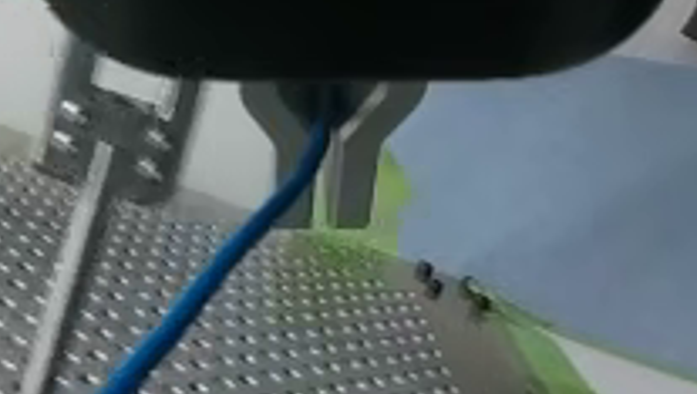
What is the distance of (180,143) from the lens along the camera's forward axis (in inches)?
8.84

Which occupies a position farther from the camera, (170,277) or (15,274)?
(170,277)

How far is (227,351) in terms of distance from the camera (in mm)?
425

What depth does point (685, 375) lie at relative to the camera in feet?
2.21

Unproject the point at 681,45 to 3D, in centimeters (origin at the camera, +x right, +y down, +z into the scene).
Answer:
(40.4, -18.6, 130.0)

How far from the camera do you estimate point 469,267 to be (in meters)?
0.87

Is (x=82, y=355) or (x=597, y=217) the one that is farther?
(x=597, y=217)

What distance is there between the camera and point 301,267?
1.872ft

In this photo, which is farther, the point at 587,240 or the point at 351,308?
the point at 587,240

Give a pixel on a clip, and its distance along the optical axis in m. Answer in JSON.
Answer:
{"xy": [109, 126], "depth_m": 0.219}

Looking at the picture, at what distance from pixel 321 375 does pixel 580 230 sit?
524mm

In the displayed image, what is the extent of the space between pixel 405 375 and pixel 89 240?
0.27m

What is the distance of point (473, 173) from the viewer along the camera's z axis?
0.95 meters

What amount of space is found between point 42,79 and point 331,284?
1.979ft

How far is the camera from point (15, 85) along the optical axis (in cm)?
104.7

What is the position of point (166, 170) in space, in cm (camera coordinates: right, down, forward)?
(-4.0, -0.6, 22.5)

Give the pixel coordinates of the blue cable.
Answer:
(180, 318)

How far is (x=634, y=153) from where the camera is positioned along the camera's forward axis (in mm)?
1007

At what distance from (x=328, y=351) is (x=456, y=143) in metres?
0.53
